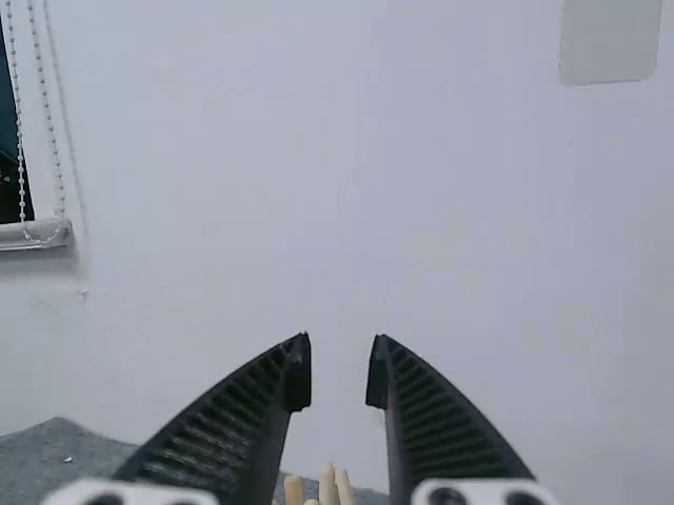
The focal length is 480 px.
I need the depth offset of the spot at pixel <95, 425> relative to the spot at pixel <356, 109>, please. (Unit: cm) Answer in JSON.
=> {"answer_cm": 18.5}
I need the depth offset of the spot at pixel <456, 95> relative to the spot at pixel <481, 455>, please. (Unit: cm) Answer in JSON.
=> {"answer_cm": 25.0}
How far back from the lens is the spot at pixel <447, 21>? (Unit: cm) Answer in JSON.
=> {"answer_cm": 32.8}
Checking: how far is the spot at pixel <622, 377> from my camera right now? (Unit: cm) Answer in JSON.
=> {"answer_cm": 32.8}
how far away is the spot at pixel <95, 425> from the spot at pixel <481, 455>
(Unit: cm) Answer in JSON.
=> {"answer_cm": 57.3}
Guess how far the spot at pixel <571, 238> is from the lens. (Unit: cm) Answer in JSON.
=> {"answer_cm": 32.5}
